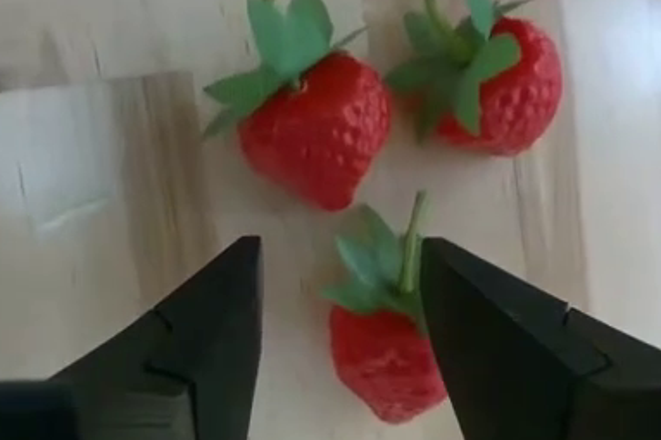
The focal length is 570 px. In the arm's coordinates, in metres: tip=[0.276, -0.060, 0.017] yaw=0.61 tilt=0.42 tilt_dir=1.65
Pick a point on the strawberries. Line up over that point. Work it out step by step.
Strawberries: at (314, 125)
Where the gripper would land: (319, 241)
Offset right in the image ≈ -0.008 m
Offset up in the image ≈ 0.027 m
Image right, in the arm's axes = (cos(yaw), sin(yaw)) = (cos(0.61), sin(0.61)) = (0.820, 0.573)
Image up, in the arm's axes = (-sin(yaw), cos(yaw)) = (-0.573, 0.820)
Move = offset right · image right + offset up · image up = -0.008 · (0.820, 0.573) + 0.027 · (-0.573, 0.820) = (-0.022, 0.018) m
New position = tip + move = (0.276, -0.060) + (-0.022, 0.018) = (0.254, -0.042) m
Length of the move = √((-0.022)² + 0.018²) = 0.028 m
Lined up to begin with (within 0.02 m)? 0.028 ≥ 0.02, so no
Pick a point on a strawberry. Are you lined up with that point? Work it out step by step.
Strawberry: at (384, 349)
Where the gripper would land: (319, 241)
Offset right in the image ≈ 0.009 m
Offset up in the image ≈ -0.020 m
Image right, in the arm's axes = (cos(yaw), sin(yaw)) = (cos(0.61), sin(0.61)) = (0.820, 0.573)
Image up, in the arm's axes = (-sin(yaw), cos(yaw)) = (-0.573, 0.820)
Move = offset right · image right + offset up · image up = 0.009 · (0.820, 0.573) + (-0.020) · (-0.573, 0.820) = (0.019, -0.011) m
New position = tip + move = (0.276, -0.060) + (0.019, -0.011) = (0.295, -0.071) m
Length of the move = √(0.019² + (-0.011)²) = 0.022 m
Lined up (within 0.02 m)? 0.022 ≥ 0.02, so no
